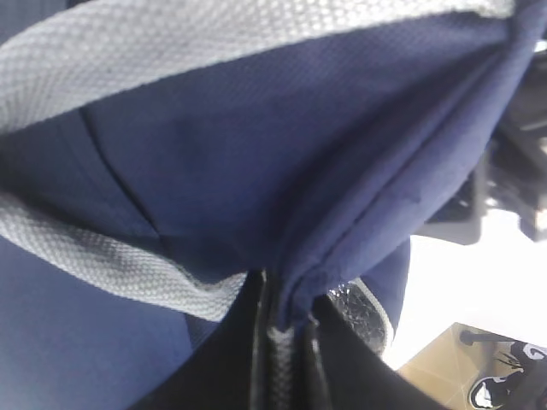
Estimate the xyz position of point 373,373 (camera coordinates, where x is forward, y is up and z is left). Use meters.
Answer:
(0.070, -0.030, -0.017)

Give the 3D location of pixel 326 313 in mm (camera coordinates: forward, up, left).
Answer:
(92, -27, -11)

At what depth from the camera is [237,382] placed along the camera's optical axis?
67 mm

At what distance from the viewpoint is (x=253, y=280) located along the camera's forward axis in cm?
10.9

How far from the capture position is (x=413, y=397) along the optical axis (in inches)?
2.49

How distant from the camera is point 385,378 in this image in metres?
0.069

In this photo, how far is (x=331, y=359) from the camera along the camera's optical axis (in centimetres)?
7.5

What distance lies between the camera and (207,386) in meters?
0.066

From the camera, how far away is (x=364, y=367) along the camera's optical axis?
0.072 metres

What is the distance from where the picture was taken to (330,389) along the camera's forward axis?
0.213ft

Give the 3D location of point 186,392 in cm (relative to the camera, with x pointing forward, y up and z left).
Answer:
(6.5, -3.1, 1.3)

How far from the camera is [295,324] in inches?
3.51
